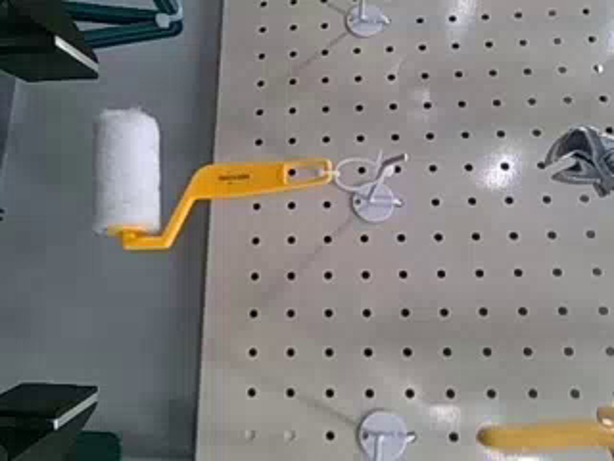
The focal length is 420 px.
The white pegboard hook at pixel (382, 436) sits 29.1 cm from the camera.
